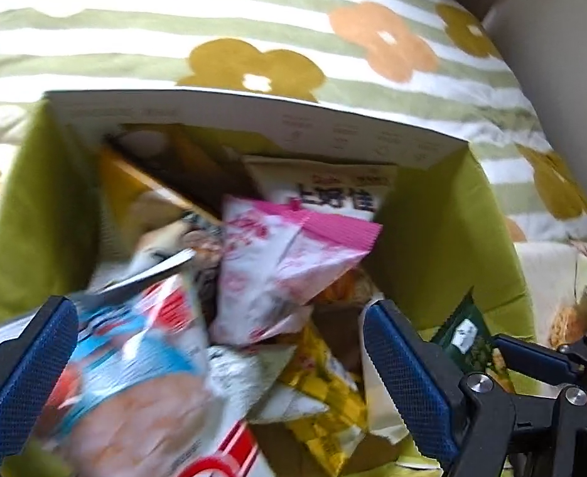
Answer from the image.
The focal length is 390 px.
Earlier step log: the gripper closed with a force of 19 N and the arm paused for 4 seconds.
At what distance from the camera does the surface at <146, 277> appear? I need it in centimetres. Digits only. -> 15.9
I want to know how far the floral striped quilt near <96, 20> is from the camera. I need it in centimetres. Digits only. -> 61.4
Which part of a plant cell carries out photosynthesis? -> The chloroplast carries out photosynthesis in a plant cell.
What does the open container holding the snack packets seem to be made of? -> It seems to be made of cardboard.
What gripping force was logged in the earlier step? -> The logged gripping force was 19 N.
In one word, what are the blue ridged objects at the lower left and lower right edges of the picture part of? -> Gripper
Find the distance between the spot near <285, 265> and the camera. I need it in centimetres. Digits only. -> 21.7
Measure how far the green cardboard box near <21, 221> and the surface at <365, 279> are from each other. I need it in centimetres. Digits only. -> 23.4
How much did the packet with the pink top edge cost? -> The photo doesn't show a price for that packet, so I can't tell.
